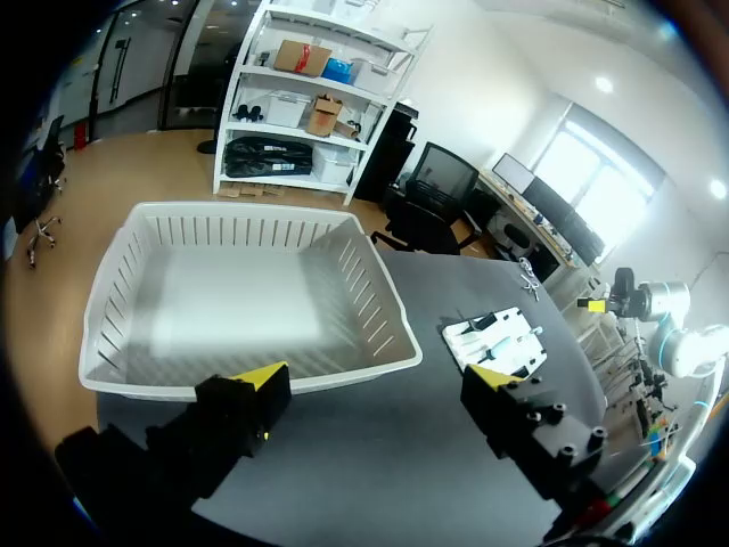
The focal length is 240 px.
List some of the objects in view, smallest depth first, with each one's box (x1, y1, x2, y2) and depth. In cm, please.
1. white plastic basket: [79, 202, 421, 401], 22.9 cm
2. white tool tray: [442, 307, 547, 377], 43.0 cm
3. white metal shelf: [226, 121, 368, 152], 113.9 cm
4. white storage bin: [351, 59, 398, 96], 120.3 cm
5. white storage bin: [264, 91, 312, 128], 121.1 cm
6. cardboard box: [306, 95, 342, 137], 125.2 cm
7. black office chair: [370, 142, 482, 254], 153.2 cm
8. white storage bin: [312, 144, 358, 183], 172.3 cm
9. white metal shelf: [220, 173, 350, 194], 177.8 cm
10. black office chair: [495, 223, 531, 262], 190.0 cm
11. computer monitor: [523, 178, 573, 231], 209.6 cm
12. computer monitor: [492, 154, 534, 194], 243.1 cm

